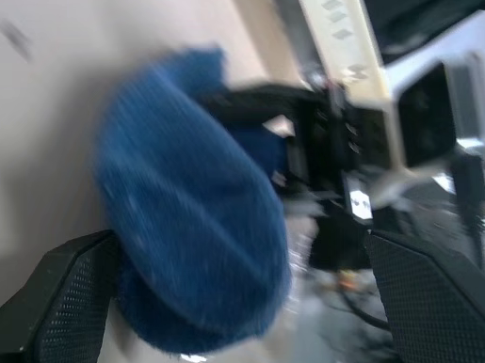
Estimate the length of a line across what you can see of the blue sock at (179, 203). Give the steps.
Actual span: about 4.9 cm
Opposite edges: (107, 216), (272, 187)
Span in the image = sqrt((272 - 107)^2 + (216 - 187)^2) = 168 px
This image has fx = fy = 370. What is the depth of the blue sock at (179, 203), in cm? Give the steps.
Distance from the camera = focal length * actual span / span in the image = 370 * 4.9 / 168 = 10.8 cm
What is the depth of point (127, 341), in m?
0.105
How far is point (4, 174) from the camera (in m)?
0.085
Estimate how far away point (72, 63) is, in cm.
11.5
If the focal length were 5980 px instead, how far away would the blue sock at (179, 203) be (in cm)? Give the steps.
Distance from the camera = focal length * actual span / span in the image = 5980 * 4.9 / 168 = 174.4 cm
